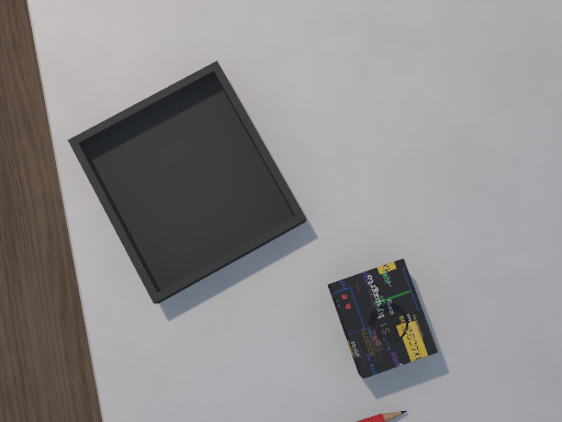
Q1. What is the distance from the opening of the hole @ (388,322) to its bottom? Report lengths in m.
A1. 0.009

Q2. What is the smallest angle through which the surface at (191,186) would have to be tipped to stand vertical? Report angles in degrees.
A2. 90

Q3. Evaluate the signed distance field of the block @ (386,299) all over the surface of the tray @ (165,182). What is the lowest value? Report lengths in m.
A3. 0.048

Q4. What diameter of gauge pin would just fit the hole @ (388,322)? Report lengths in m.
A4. 0.027

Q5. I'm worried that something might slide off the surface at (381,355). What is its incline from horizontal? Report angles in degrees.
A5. 0

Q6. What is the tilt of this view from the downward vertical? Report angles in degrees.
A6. 7

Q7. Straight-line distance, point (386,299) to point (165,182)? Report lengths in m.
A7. 0.182

